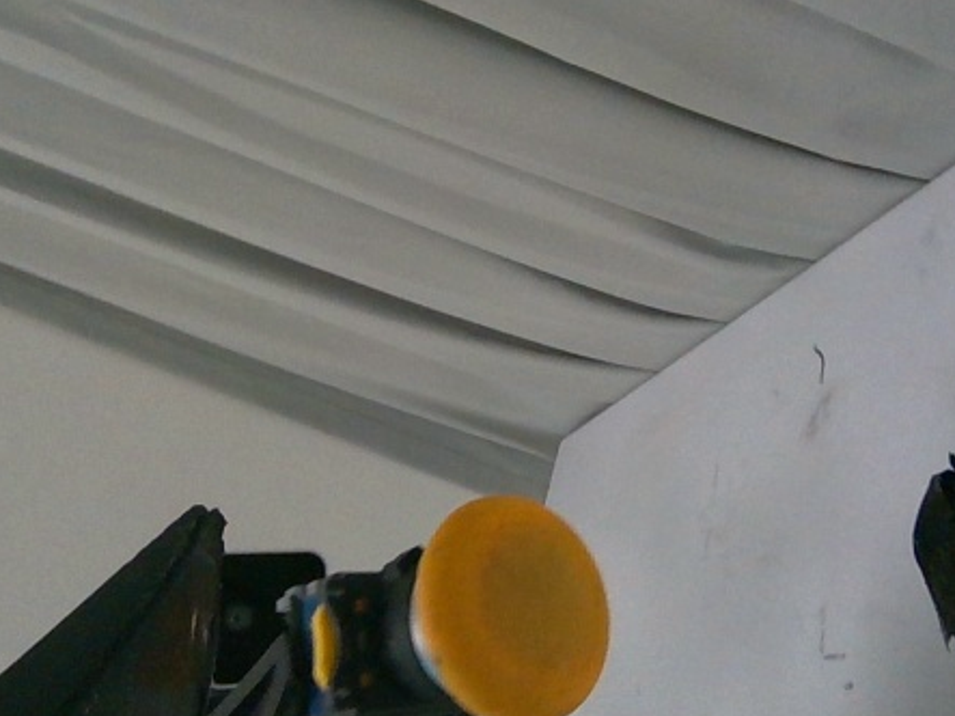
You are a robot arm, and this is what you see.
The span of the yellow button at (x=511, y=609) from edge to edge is 1.5 in.
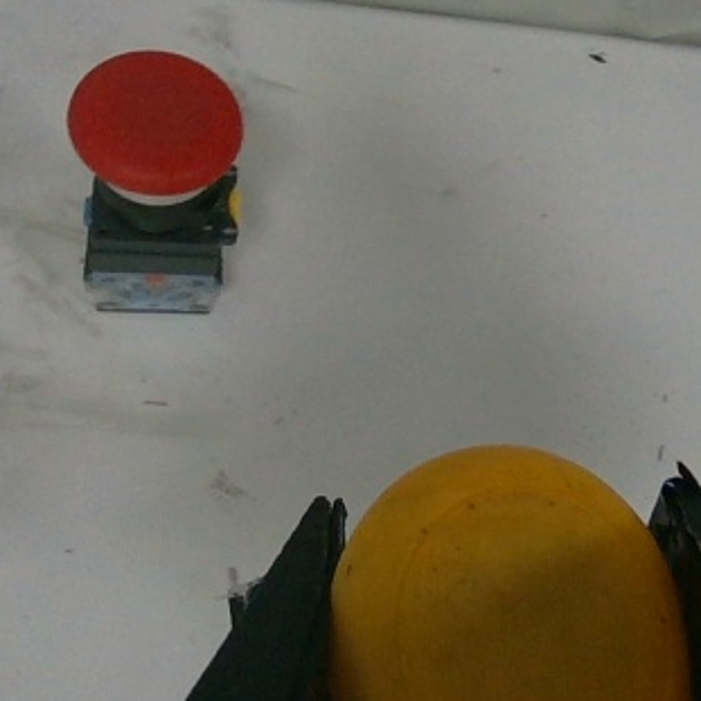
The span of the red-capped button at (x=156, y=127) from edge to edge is 1.5 in.
